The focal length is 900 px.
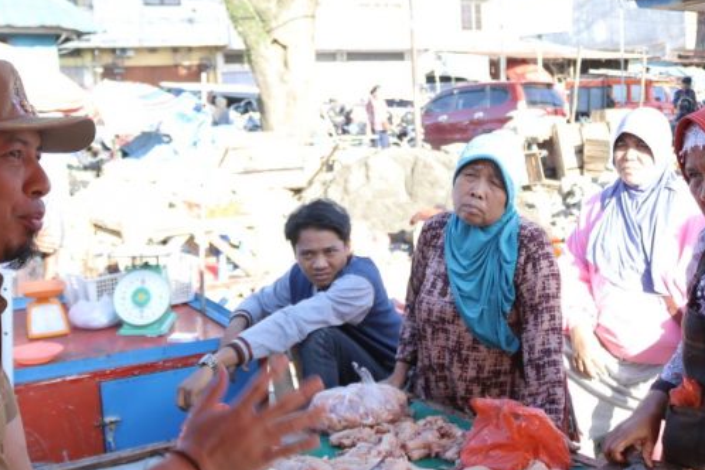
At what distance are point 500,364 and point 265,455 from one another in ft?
7.44

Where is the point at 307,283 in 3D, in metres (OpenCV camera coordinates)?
(-0.22, 0.24, 4.49)

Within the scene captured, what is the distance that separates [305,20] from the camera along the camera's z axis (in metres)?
17.4

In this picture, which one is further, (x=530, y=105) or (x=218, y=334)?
(x=530, y=105)

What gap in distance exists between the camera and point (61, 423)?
4050 millimetres

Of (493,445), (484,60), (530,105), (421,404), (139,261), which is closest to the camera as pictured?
(493,445)

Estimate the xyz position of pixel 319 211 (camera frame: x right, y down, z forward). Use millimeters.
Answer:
(-158, -110, 4255)

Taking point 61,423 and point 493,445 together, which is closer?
point 493,445

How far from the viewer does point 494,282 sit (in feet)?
11.6

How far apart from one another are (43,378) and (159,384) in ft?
1.81

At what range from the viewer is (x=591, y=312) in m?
4.51

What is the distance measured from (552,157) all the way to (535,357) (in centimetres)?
1399

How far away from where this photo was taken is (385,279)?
9643 mm

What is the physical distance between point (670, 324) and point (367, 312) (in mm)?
1418

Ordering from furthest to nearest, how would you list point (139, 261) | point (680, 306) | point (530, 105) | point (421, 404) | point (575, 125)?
point (530, 105) → point (575, 125) → point (139, 261) → point (680, 306) → point (421, 404)

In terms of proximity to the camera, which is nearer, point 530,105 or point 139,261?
point 139,261

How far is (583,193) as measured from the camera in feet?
45.9

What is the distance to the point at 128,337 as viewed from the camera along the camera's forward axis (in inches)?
172

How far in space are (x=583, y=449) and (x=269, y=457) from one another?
3267 mm

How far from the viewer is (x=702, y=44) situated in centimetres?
3455

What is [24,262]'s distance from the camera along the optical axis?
2.02 meters

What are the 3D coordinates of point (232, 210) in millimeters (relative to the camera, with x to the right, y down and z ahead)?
(-1284, -266, 9627)

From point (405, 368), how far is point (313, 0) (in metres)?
14.5
